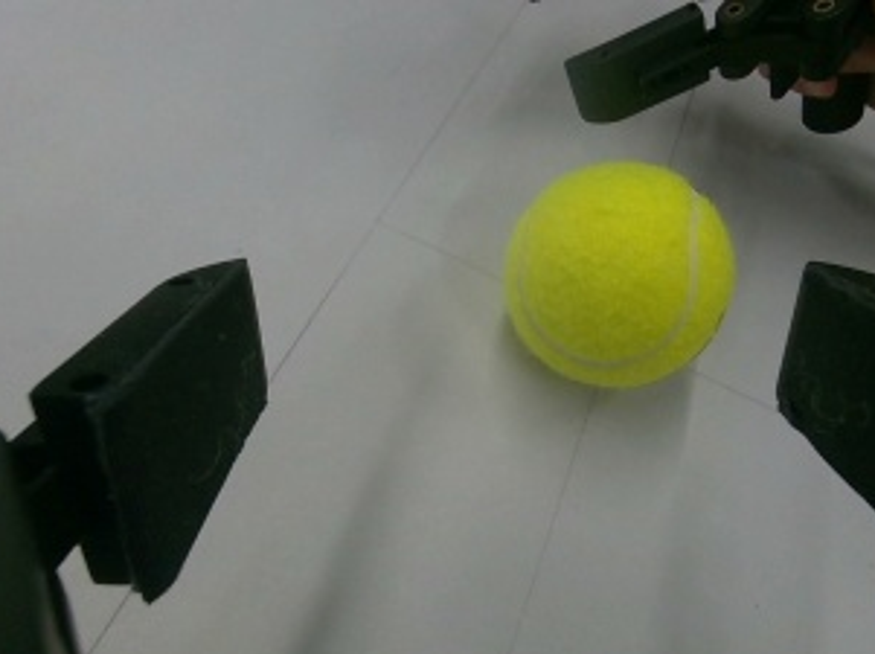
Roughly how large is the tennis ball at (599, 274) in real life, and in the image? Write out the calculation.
Real size ~ 6.2 cm
Edges: (507, 274), (734, 274)
Size in the image = 734 - 507 = 227 px
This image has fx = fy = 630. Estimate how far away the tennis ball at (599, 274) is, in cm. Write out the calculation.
Depth = focal length * real size / size in the image = 630 * 6.2 / 227 = 17.2 cm
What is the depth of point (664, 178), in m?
0.174
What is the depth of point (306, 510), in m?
0.168
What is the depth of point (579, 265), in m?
0.163
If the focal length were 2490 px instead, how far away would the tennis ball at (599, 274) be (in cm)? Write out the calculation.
Depth = focal length * real size / size in the image = 2490 * 6.2 / 227 = 68.0 cm
